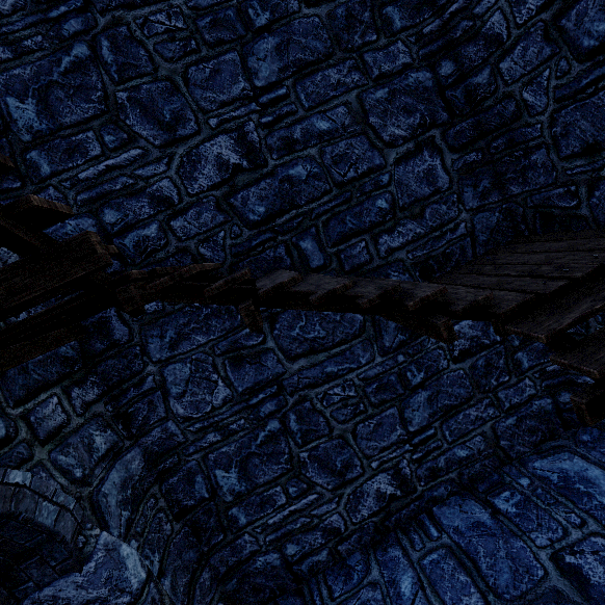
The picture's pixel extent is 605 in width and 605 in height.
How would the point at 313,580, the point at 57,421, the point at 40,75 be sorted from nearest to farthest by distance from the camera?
the point at 57,421 → the point at 40,75 → the point at 313,580

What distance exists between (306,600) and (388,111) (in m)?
6.68

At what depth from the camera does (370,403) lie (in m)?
4.75

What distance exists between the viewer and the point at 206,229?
413 cm

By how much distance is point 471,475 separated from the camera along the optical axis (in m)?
5.15

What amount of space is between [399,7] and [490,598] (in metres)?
7.13

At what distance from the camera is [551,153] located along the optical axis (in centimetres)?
379

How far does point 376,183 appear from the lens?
4388mm

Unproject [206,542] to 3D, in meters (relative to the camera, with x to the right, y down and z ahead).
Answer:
(-1.28, 3.18, 4.54)

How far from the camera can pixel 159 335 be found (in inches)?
166

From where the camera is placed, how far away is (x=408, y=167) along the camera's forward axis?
442 centimetres

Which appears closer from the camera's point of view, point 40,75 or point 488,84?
point 40,75

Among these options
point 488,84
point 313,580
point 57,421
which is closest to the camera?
point 57,421

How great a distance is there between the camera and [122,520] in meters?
3.51

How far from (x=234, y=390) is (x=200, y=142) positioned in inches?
124

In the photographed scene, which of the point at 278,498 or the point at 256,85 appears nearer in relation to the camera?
the point at 256,85

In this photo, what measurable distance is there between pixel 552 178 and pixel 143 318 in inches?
206

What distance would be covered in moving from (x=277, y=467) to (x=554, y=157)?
17.0 ft

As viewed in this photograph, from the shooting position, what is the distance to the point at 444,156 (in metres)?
4.48

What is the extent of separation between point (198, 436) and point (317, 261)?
2.79 m

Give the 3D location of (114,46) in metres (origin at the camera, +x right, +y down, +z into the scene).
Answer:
(-2.16, -2.96, 3.74)

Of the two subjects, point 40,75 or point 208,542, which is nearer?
point 40,75

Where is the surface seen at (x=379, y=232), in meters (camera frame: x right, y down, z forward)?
(1.05, -0.96, 4.48)
